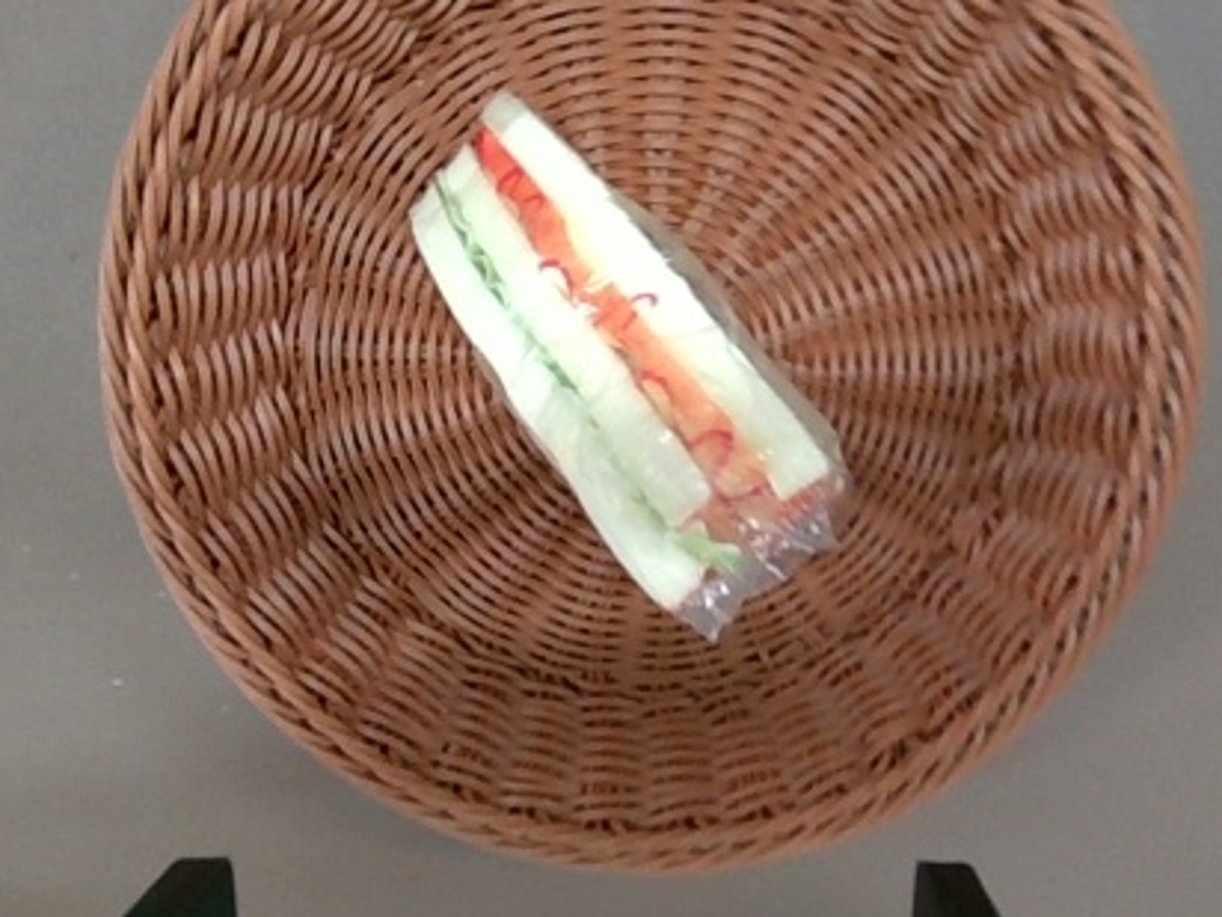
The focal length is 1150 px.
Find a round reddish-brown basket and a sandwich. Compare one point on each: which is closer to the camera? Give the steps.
Round reddish-brown basket: at (989, 140), depth ≈ 32.3 cm
Sandwich: at (618, 396), depth ≈ 25.6 cm
Depths: 25.6 < 32.3
Closer: sandwich
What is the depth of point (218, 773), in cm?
39.0
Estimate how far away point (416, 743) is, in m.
0.343
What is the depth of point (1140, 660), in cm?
38.2
